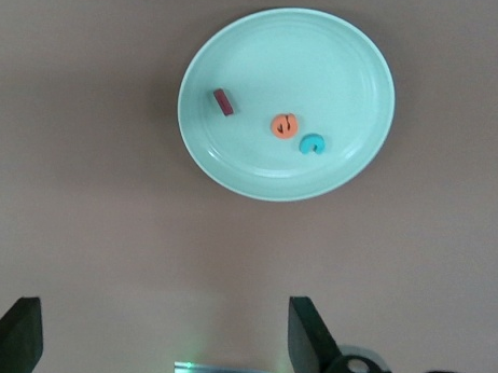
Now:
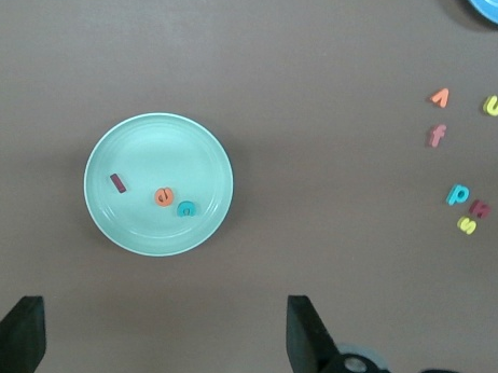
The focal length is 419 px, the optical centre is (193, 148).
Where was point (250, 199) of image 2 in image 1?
[406, 140]
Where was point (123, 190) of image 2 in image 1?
[229, 111]
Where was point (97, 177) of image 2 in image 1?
[196, 93]
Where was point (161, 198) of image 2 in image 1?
[280, 128]
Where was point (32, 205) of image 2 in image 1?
[109, 119]
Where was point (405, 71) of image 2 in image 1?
out of view
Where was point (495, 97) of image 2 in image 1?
out of view
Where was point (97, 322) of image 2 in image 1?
[182, 254]
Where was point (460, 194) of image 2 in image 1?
out of view
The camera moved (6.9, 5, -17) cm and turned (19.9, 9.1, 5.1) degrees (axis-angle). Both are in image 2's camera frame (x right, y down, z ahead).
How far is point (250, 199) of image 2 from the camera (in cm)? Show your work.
Same point in image 1: (406, 140)
Lens distortion: small
With the camera's turn undone = (406, 140) rotated by (-19.9, -9.1, -5.1) degrees = (340, 270)
Disparity in x = 340 - 250 = 90 px
Pixels from centre = 340 - 193 = 147 px
Depth = (focal length * move right - pixels from centre * move ahead) / disparity = (419 * 6.9 - 147 * (-17)) / 90 = (2891.1 - (-2499)) / 90 = 5390.1 / 90 = 59.9 cm
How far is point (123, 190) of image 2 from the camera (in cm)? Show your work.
Same point in image 1: (229, 111)
Lens distortion: small
With the camera's turn undone = (229, 111) rotated by (-19.9, -9.1, -5.1) degrees = (165, 259)
Disparity in y = 259 - 190 = 69 px
Pixels from centre = 259 - 148 = 111 px
Depth = (focal length * move down - pixels from centre * move ahead) / disparity = (419 * 5 - 111 * (-17)) / 69 = (2095 - (-1887)) / 69 = 3982 / 69 = 57.7 cm
